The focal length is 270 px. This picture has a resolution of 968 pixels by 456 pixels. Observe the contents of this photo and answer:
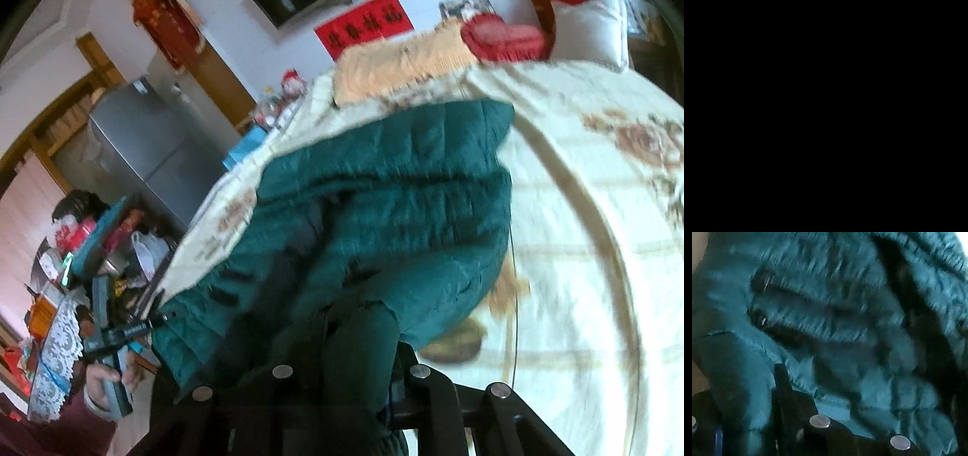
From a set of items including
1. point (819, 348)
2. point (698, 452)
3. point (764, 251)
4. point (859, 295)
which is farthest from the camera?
point (859, 295)

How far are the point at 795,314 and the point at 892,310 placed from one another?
10.5cm

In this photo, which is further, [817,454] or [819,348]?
[819,348]

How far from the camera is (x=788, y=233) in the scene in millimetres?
249

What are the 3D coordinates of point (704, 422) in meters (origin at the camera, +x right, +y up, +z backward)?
(-0.037, -0.026, -0.074)

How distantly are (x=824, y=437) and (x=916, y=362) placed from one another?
17.8cm

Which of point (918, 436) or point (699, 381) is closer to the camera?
point (699, 381)

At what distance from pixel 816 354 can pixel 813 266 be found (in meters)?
0.094

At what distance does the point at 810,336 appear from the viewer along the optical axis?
7.66 inches

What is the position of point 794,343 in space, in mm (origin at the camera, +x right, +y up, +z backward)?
(-25, 0, -184)

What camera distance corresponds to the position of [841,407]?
184mm

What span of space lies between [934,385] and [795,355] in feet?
0.453

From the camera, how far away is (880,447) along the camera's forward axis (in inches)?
3.09

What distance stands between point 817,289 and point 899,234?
194 mm

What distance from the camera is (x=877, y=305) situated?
0.818 feet

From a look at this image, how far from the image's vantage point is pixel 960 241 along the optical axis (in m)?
0.691

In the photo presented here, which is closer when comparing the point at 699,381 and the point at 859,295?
the point at 699,381

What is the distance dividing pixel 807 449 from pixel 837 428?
11 millimetres

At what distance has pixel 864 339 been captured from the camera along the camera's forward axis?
0.720 ft

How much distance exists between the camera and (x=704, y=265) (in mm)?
183

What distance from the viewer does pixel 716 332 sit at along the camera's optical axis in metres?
0.131

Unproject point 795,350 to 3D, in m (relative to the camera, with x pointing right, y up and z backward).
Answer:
(-0.023, -0.005, -0.182)

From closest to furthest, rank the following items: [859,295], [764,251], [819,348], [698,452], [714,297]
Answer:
1. [698,452]
2. [714,297]
3. [819,348]
4. [764,251]
5. [859,295]
